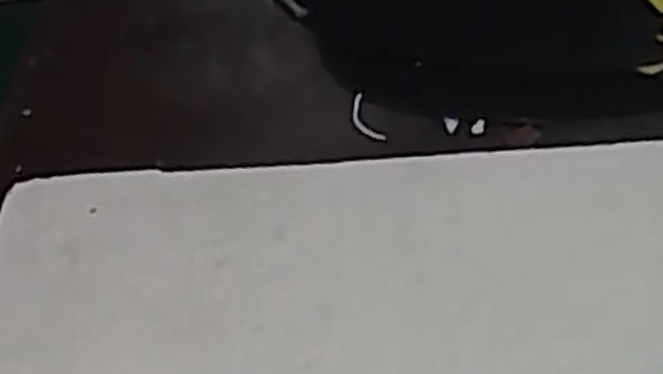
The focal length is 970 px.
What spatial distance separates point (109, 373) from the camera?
1.223ft

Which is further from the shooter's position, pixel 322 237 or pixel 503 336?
pixel 322 237

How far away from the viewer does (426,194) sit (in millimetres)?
456

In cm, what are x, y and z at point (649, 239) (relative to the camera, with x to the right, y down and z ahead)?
(13.1, 2.1, 42.8)

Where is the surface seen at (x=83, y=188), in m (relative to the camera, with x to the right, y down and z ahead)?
(-0.118, 0.001, 0.454)

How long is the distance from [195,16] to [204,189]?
165 millimetres

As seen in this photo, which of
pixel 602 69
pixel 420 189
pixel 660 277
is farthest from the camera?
pixel 602 69

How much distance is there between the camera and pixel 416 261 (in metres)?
0.420

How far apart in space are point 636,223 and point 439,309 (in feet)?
0.325

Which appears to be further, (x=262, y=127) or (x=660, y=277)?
(x=262, y=127)

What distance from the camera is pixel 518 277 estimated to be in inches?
16.17

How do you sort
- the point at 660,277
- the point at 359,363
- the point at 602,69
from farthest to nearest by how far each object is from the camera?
1. the point at 602,69
2. the point at 660,277
3. the point at 359,363

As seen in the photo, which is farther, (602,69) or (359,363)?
(602,69)

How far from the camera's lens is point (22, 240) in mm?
428

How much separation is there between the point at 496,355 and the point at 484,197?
0.300 ft

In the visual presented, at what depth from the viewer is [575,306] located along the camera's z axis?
0.398 metres

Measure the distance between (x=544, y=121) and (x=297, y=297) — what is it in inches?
6.66

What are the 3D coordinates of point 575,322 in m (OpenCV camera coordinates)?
(0.092, 0.051, 0.392)

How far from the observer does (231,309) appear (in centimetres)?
39.7

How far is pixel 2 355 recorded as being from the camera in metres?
0.375

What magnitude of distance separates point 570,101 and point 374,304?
170 millimetres

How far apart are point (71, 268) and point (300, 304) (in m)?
0.103

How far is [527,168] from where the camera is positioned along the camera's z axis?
1.534 feet
